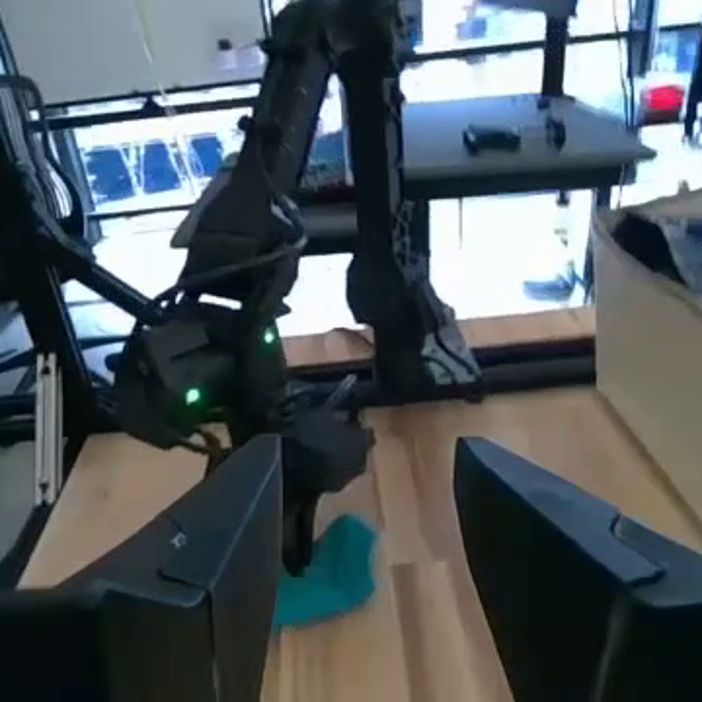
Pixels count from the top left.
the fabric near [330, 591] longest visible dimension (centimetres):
10.2
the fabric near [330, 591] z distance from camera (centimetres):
49.2
